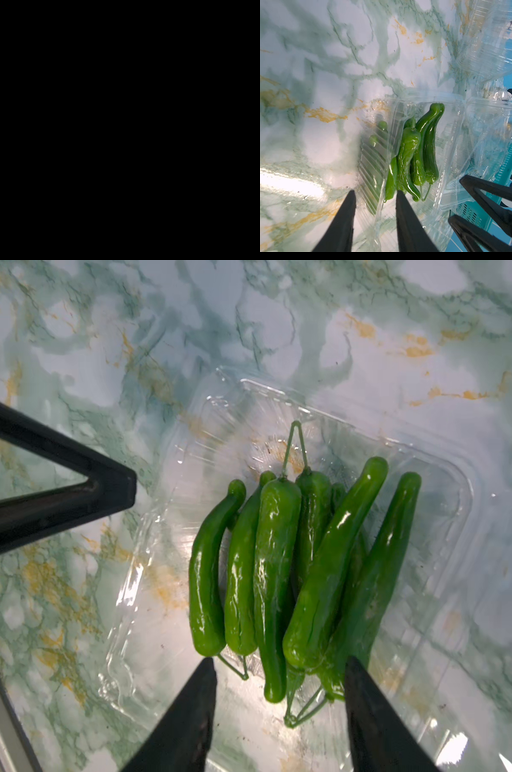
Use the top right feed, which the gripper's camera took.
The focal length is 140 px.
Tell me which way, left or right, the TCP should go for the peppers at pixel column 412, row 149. Right.
